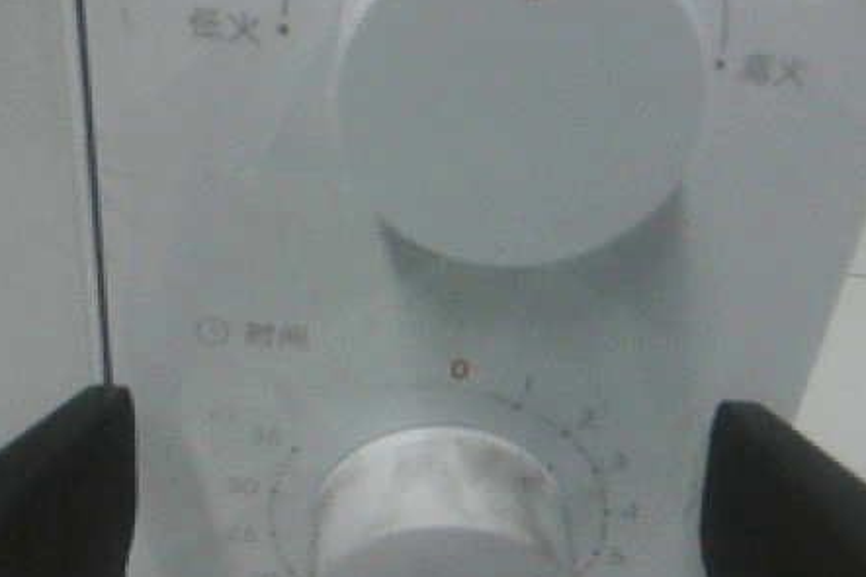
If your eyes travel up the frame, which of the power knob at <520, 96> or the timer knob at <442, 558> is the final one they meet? the power knob
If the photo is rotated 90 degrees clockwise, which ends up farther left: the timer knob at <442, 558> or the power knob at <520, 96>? the timer knob
